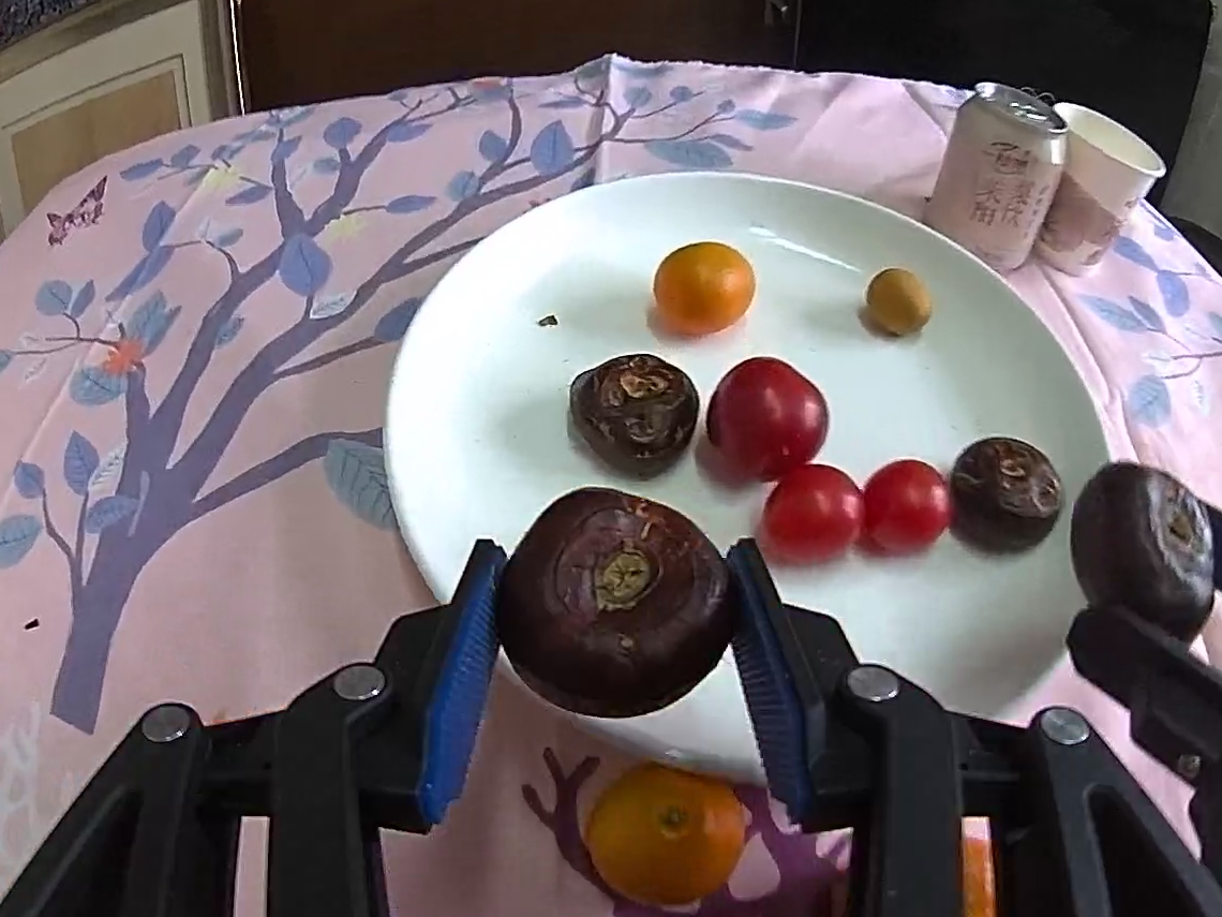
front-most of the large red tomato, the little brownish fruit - The large red tomato
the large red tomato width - 3.8 cm
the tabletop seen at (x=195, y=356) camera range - 25.7 cm
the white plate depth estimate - 23.2 cm
